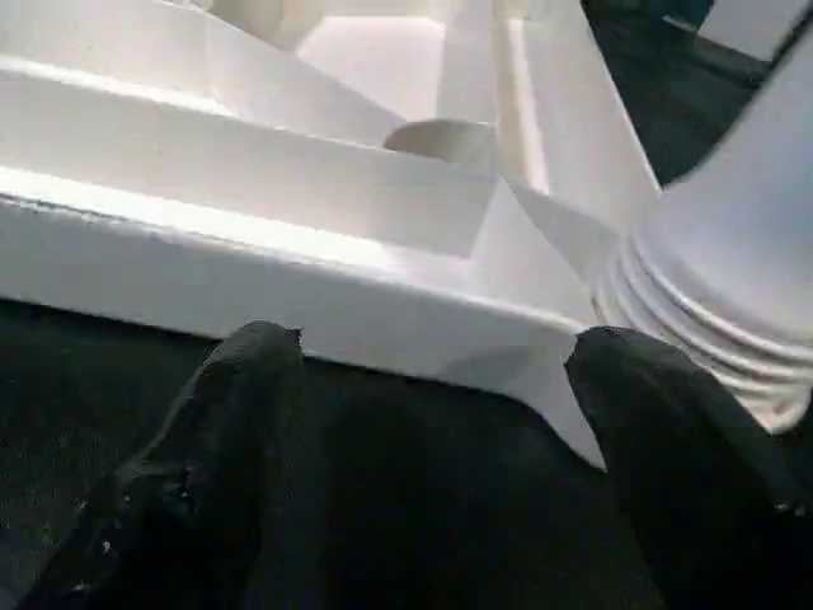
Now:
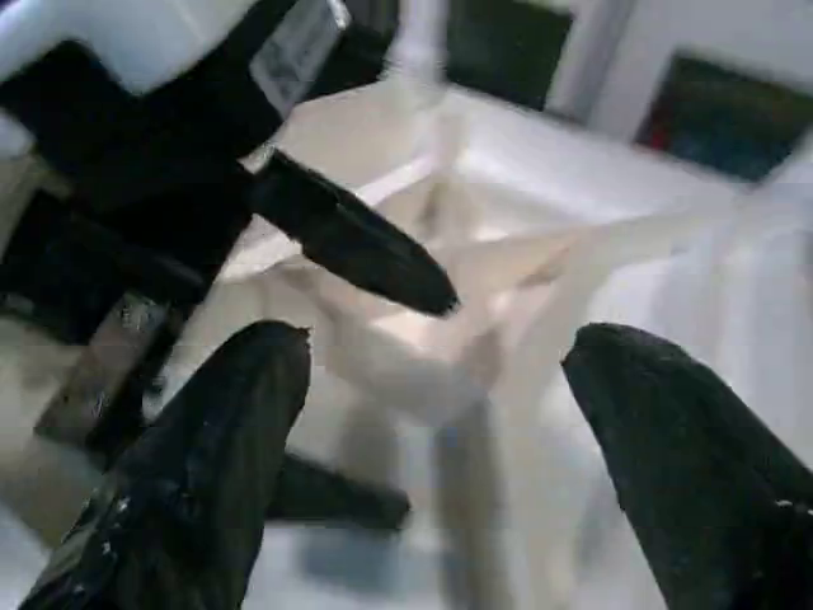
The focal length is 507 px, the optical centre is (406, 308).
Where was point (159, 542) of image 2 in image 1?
on the gripper
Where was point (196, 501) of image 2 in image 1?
on the gripper
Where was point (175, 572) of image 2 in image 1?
on the gripper
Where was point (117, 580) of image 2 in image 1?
on the gripper
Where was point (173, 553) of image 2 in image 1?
on the gripper
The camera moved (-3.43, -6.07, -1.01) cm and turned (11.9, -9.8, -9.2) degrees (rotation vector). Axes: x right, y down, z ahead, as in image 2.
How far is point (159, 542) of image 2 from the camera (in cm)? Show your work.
In image 1: it moves with the camera, so can't triangulate
Depth by eye: about 5.4 cm
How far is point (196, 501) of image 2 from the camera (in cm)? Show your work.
In image 1: it moves with the camera, so can't triangulate
Depth by eye: about 5.8 cm
